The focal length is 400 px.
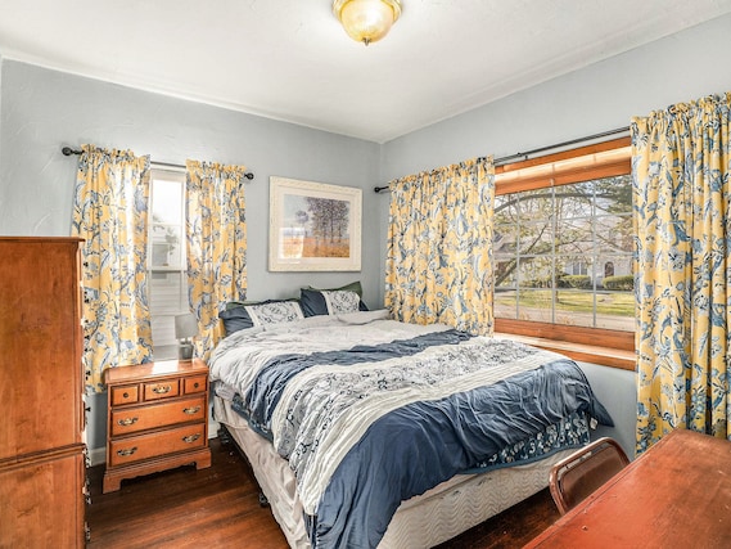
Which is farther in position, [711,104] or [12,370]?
[711,104]

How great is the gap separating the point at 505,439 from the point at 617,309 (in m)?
1.48

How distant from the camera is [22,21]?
7.08 ft

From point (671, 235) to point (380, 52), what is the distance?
1.92 m

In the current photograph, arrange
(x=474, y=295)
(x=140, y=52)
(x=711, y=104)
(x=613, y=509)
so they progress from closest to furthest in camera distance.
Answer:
(x=613, y=509) < (x=711, y=104) < (x=140, y=52) < (x=474, y=295)

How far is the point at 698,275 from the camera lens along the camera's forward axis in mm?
1987

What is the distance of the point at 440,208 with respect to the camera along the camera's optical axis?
3.36 metres

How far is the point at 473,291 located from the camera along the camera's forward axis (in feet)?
10.1

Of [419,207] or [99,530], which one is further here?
[419,207]

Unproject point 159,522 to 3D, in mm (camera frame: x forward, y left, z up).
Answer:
(2085, 1066, -1287)

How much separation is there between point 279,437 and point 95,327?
1.65 metres

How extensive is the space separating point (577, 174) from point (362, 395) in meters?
2.24

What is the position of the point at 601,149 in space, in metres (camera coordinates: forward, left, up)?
(2.47, -1.47, 0.78)

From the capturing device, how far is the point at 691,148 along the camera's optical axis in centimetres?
204

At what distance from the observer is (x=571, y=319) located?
9.44 ft

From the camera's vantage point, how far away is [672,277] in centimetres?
204

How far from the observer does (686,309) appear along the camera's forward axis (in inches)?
80.0

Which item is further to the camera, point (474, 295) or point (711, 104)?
point (474, 295)

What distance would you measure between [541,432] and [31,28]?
11.4 feet

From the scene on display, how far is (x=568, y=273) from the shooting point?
289cm

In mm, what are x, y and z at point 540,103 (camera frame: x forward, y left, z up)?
(2793, -1229, 1201)

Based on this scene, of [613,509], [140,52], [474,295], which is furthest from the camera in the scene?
[474,295]

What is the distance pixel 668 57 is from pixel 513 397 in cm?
205
